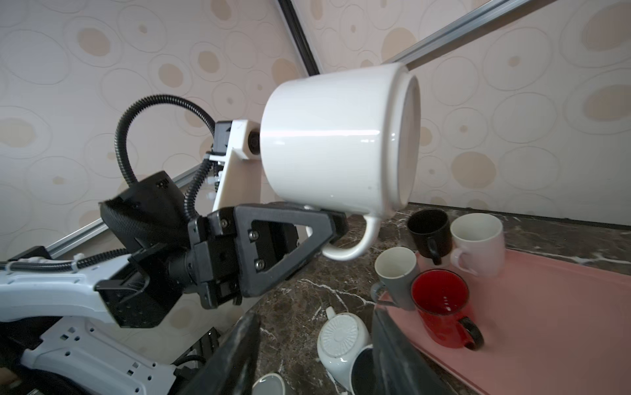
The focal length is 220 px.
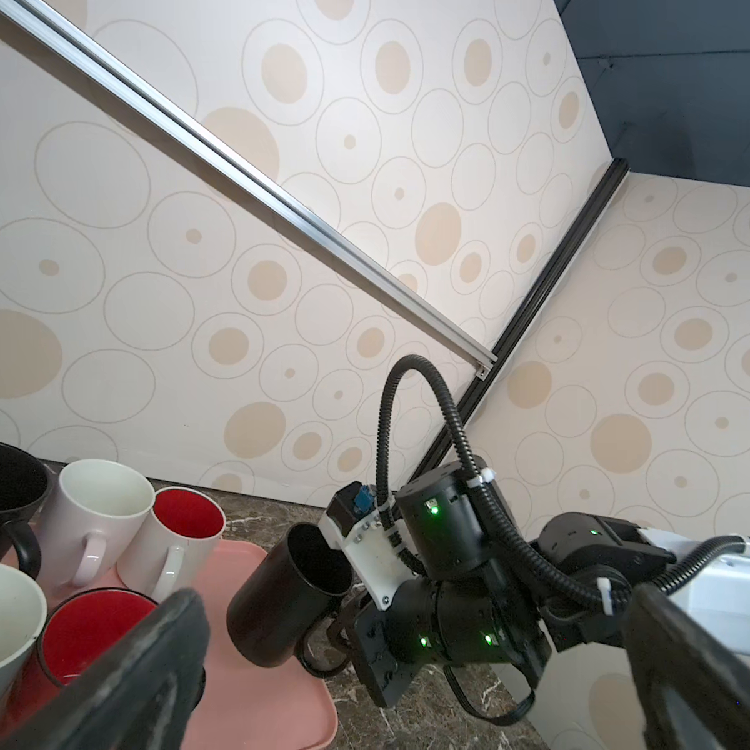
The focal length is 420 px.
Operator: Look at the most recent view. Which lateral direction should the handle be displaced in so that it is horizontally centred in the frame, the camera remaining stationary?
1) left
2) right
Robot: 2
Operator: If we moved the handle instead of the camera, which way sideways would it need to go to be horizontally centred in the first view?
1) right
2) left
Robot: 2
